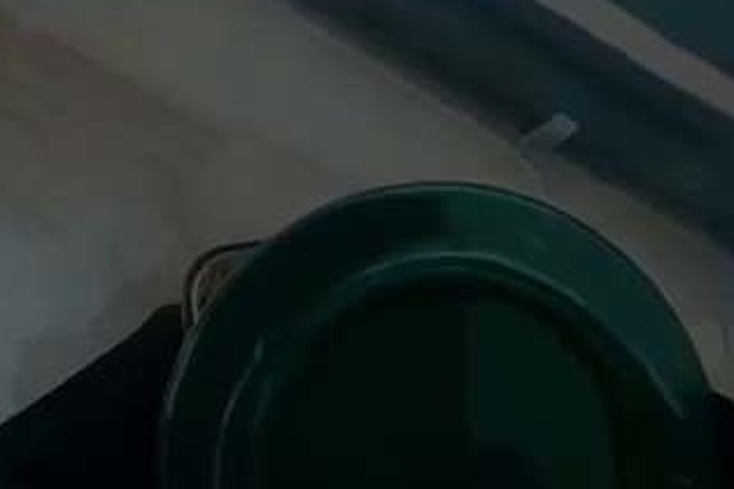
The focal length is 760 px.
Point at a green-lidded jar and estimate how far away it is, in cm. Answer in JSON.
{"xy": [439, 429], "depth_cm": 6.6}
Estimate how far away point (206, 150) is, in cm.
17.7
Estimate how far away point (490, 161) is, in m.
0.18
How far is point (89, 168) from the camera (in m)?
0.17
